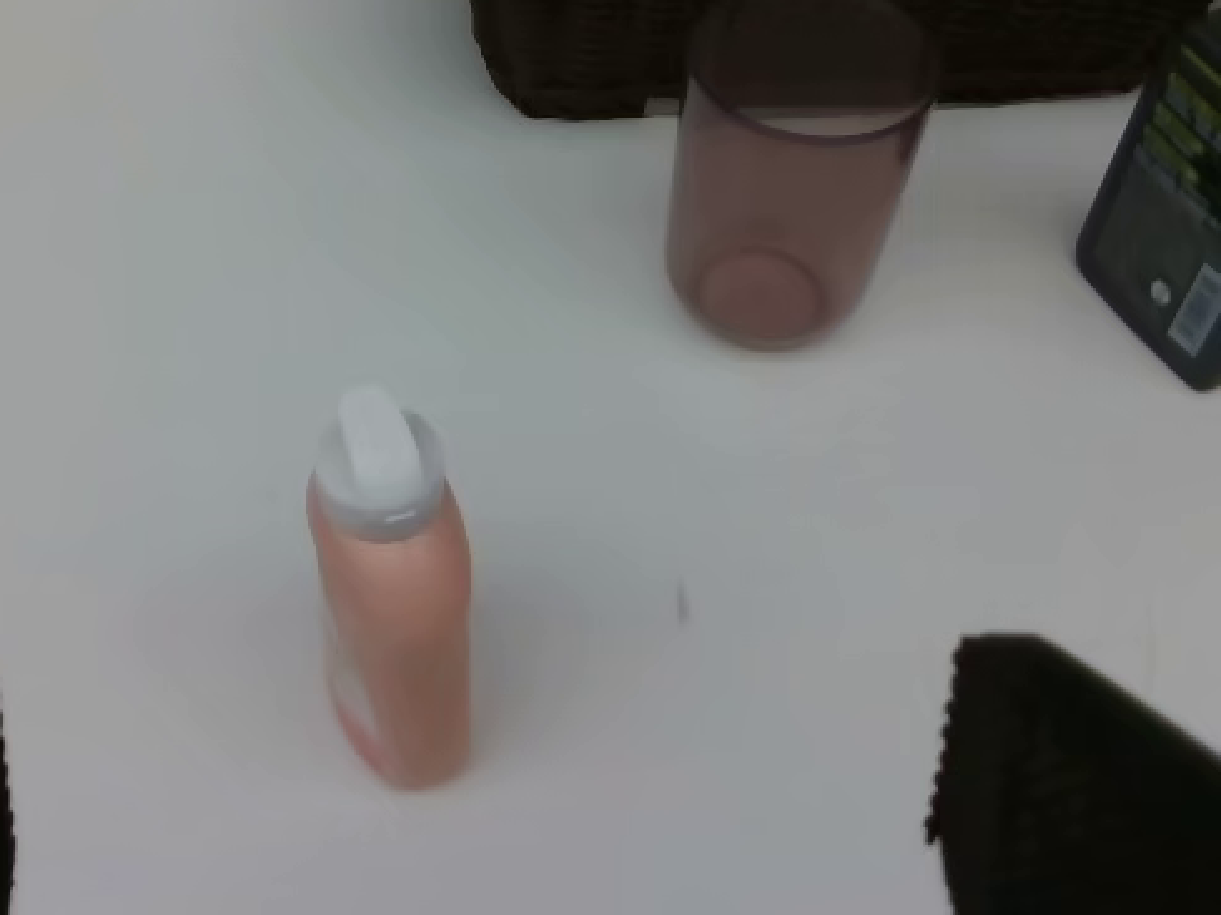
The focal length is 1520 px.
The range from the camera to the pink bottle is 311 mm.
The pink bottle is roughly 33 mm across.
